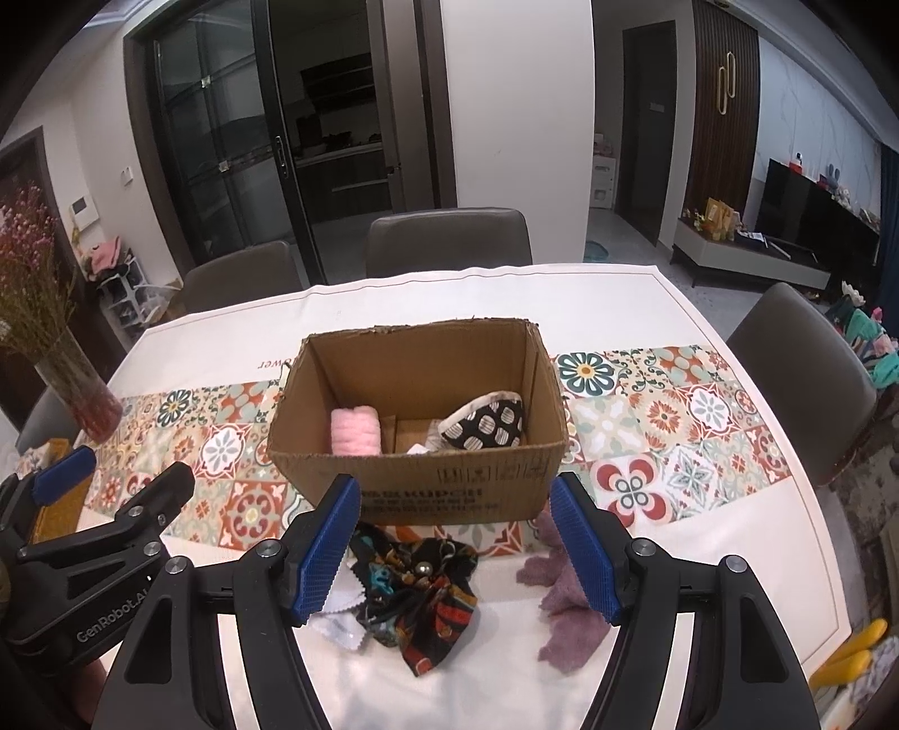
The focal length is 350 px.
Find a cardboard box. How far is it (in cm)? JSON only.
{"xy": [416, 373], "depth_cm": 38.2}
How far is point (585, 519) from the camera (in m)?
0.090
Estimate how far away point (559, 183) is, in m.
1.281
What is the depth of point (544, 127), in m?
1.089
